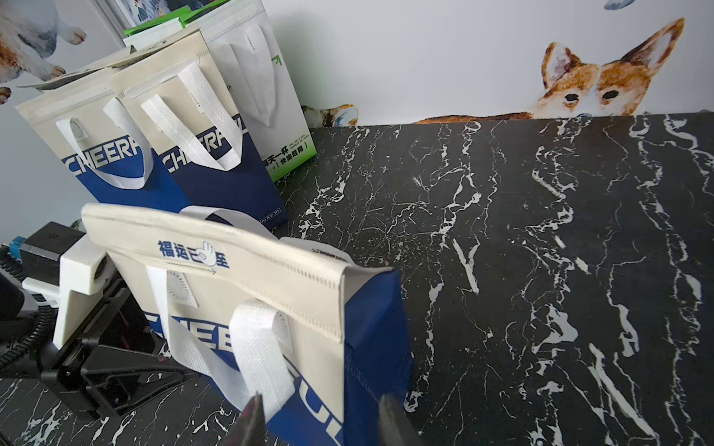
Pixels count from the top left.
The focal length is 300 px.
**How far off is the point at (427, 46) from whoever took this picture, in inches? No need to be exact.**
It's about 21 in away.

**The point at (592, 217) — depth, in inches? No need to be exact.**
Close to 16 in.

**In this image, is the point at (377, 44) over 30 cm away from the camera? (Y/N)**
Y

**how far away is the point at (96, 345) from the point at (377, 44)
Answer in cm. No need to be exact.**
Close to 57 cm.

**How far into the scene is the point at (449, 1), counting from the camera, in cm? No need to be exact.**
It's about 49 cm away.

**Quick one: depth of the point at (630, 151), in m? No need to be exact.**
Maybe 0.46 m.

